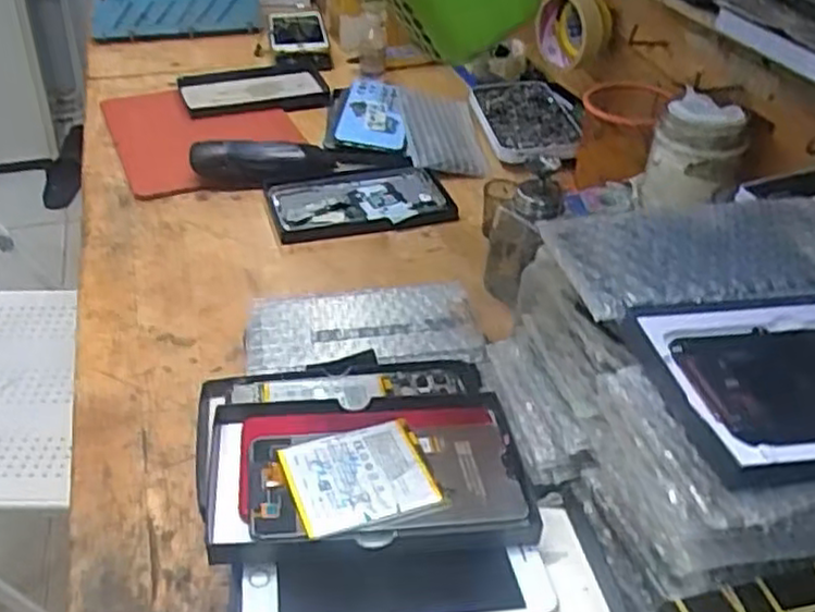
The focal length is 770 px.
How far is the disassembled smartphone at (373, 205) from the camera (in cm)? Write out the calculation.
Opposite edges: (270, 217), (448, 193)
Actual size across the view ≈ 17.8 cm
Size in pixels = √((448 − 270)² + (217 − 193)²) = 180 px
Distance from the camera = focal length × actual size / size in pixels = 770 × 17.8 / 180 = 76.1 cm
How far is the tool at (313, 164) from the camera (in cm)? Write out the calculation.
Opposite edges: (189, 164), (408, 164)
Actual size across the view ≈ 22.9 cm
Size in pixels = 408 − 189 = 219 px
Distance from the camera = focal length × actual size / size in pixels = 770 × 22.9 / 219 = 80.5 cm
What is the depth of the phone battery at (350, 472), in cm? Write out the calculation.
Opposite edges: (291, 498), (426, 463)
Actual size across the view ≈ 7.9 cm
Size in pixels = √((426 − 291)² + (498 − 463)²) = 139 px
Distance from the camera = focal length × actual size / size in pixels = 770 × 7.9 / 139 = 43.8 cm
